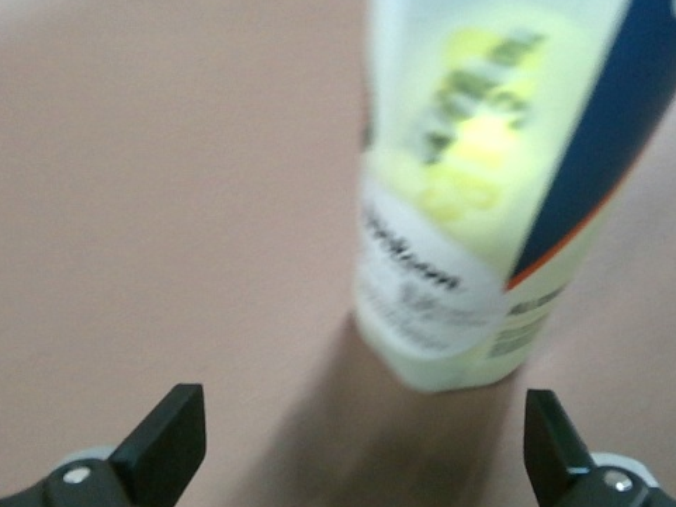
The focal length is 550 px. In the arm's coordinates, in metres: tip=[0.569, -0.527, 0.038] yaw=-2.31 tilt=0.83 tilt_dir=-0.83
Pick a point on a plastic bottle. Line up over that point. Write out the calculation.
Plastic bottle: pixel (488, 107)
Going straight down, the gripper lands at: (363, 463)
Offset right in the image ≈ 0.019 m
Offset up in the image ≈ 0.020 m
Image right, in the arm's axes = (cos(yaw), sin(yaw)) = (cos(-2.31), sin(-2.31)) = (-0.674, -0.739)
Image up, in the arm's axes = (-sin(yaw), cos(yaw)) = (0.739, -0.674)
Move = offset right * image right + offset up * image up = 0.019 * (-0.674, -0.739) + 0.020 * (0.739, -0.674) = (0.002, -0.028) m
Goal = tip + move = (0.569, -0.527) + (0.002, -0.028) = (0.571, -0.555) m
Distance to move = sqrt(0.002^2 + (-0.028)^2) = 0.028 m
Lined up before the move (within 0.02 m)? 0.028 >= 0.02, so no
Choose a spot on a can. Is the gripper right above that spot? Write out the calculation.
Can: pixel (509, 156)
Going straight down, the gripper lands at: (363, 463)
Offset right in the image ≈ 0.026 m
Offset up in the image ≈ 0.019 m
Image right, in the arm's axes = (cos(yaw), sin(yaw)) = (cos(-2.31), sin(-2.31)) = (-0.674, -0.739)
Image up, in the arm's axes = (-sin(yaw), cos(yaw)) = (0.739, -0.674)
Move = offset right * image right + offset up * image up = 0.026 * (-0.674, -0.739) + 0.019 * (0.739, -0.674) = (-0.003, -0.032) m
Goal = tip + move = (0.569, -0.527) + (-0.003, -0.032) = (0.566, -0.559) m
Distance to move = sqrt((-0.003)^2 + (-0.032)^2) = 0.032 m
Lined up (within 0.02 m)? 0.032 >= 0.02, so no
